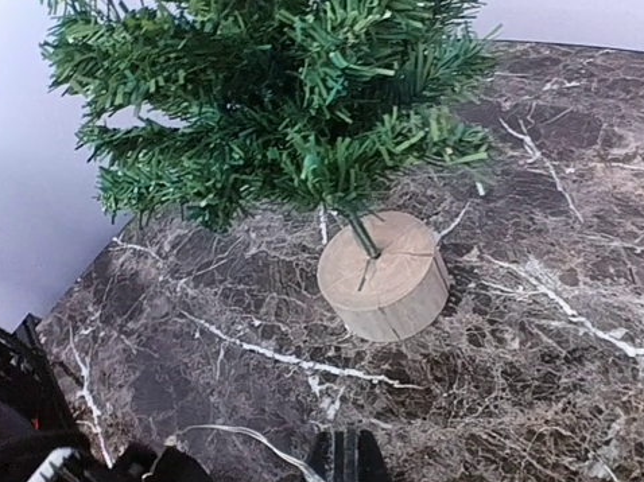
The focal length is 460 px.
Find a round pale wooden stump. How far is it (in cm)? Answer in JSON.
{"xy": [384, 275], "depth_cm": 33.1}
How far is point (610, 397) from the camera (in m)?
0.25
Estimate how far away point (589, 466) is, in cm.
22.4
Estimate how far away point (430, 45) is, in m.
0.20
